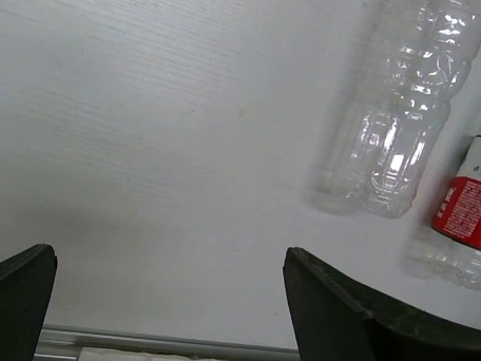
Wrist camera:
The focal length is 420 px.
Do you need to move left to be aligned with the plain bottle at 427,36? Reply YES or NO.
NO
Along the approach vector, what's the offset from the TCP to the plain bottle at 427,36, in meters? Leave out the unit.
0.192
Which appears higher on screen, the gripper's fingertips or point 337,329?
the gripper's fingertips
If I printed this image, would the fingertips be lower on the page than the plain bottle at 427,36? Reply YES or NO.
YES
